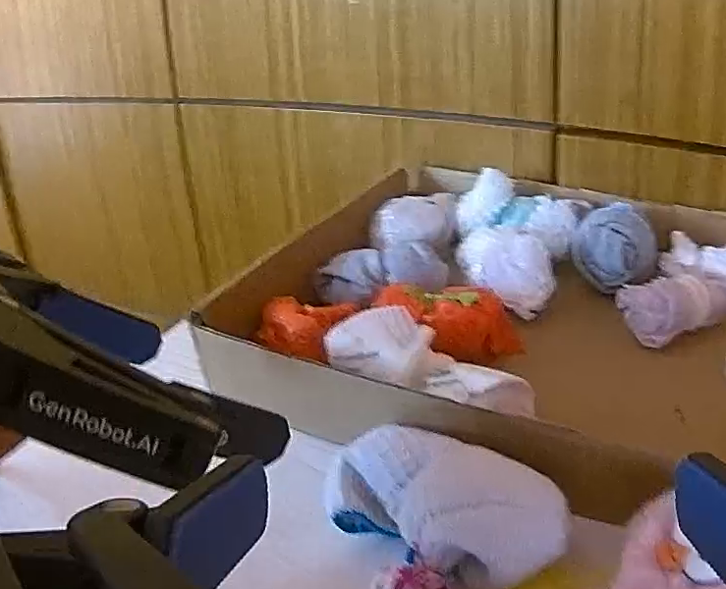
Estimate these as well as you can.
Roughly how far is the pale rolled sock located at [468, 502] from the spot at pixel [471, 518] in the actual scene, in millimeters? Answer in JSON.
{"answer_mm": 7}
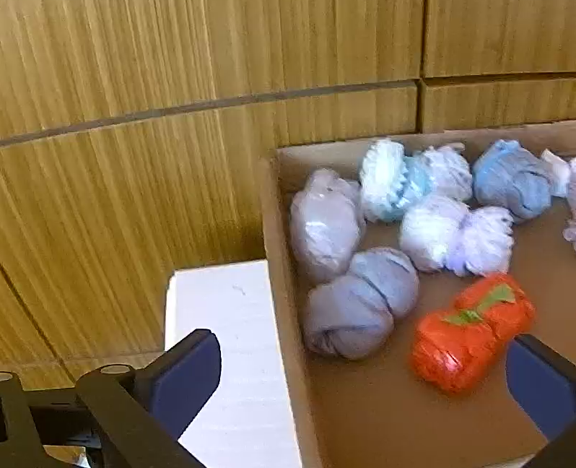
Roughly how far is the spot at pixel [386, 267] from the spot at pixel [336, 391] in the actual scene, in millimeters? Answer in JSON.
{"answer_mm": 69}
